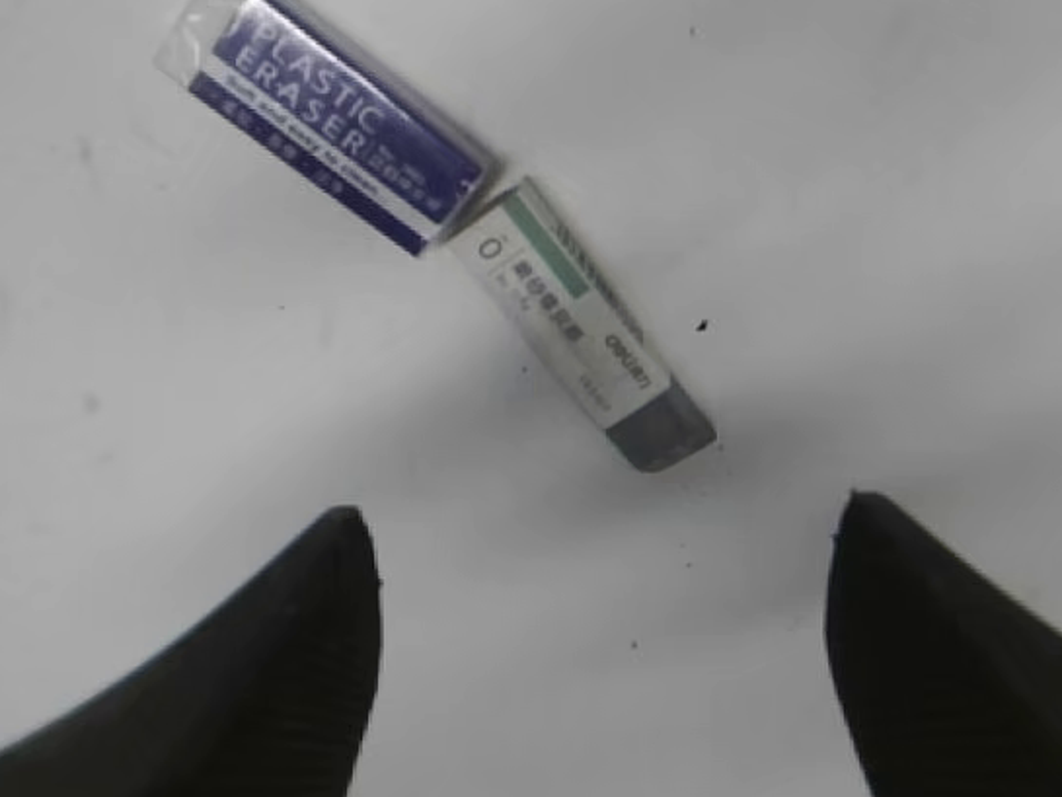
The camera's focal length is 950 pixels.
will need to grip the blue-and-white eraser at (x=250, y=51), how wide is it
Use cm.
About 2.1 centimeters.
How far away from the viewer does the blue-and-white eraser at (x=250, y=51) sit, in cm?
About 14.9 centimeters.
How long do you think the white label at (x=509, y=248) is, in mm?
About 48 millimeters.
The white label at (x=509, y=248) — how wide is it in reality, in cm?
About 1.8 centimeters.
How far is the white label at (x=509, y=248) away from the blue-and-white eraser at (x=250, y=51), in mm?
About 52 millimeters.
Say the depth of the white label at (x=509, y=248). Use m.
About 0.173 meters.
